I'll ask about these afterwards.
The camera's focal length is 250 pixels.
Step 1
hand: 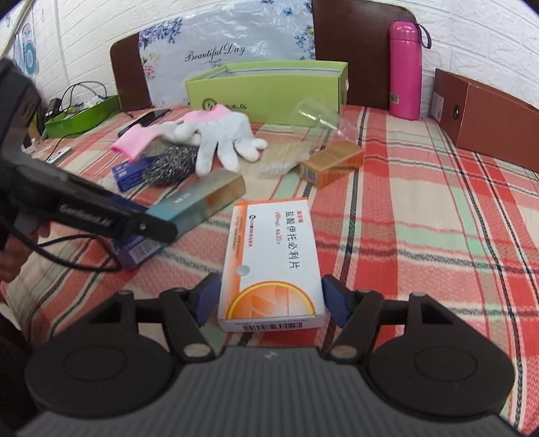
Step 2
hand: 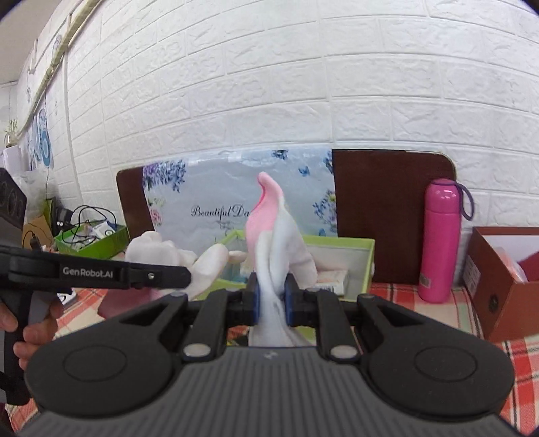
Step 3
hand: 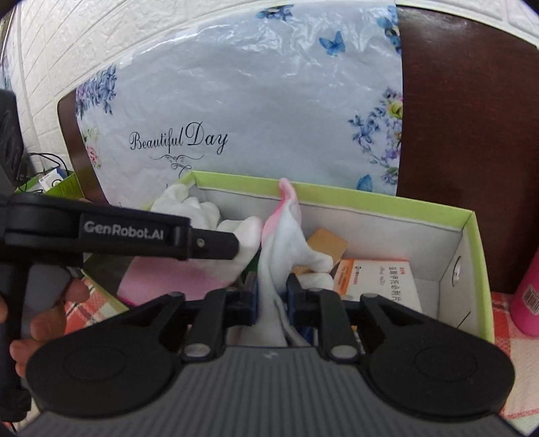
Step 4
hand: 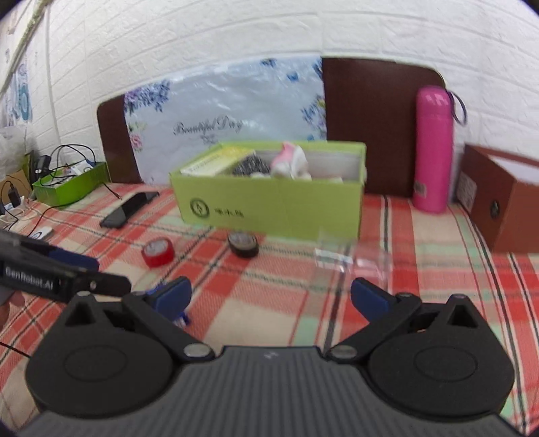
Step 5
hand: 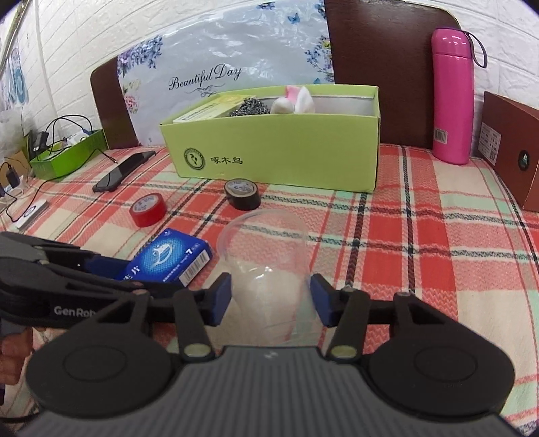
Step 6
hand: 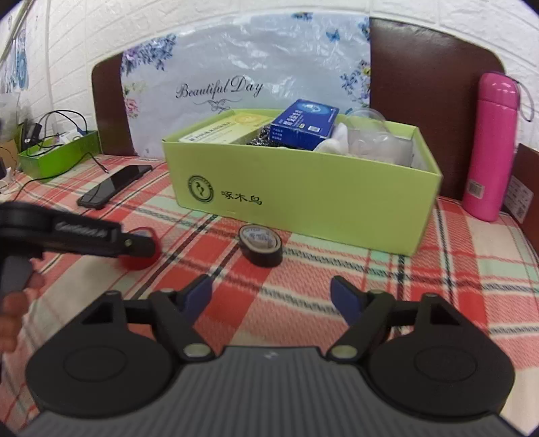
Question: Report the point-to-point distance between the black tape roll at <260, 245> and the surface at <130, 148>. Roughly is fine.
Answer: 48 cm

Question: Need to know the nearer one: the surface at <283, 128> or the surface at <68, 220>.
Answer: The surface at <68, 220>

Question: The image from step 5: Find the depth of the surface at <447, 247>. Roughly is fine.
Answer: 18 cm

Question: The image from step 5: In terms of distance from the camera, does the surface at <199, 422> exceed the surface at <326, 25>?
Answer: No

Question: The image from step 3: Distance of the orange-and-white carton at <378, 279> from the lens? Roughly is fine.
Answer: 18 cm

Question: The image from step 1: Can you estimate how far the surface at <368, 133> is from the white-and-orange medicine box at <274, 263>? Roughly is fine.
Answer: 30 cm

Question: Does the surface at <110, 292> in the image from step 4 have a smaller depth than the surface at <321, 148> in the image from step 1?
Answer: Yes

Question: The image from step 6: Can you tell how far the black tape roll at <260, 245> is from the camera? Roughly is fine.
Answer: 21 cm

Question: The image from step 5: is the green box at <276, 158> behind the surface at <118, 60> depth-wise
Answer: No

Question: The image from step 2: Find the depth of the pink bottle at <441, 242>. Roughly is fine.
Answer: 31 cm

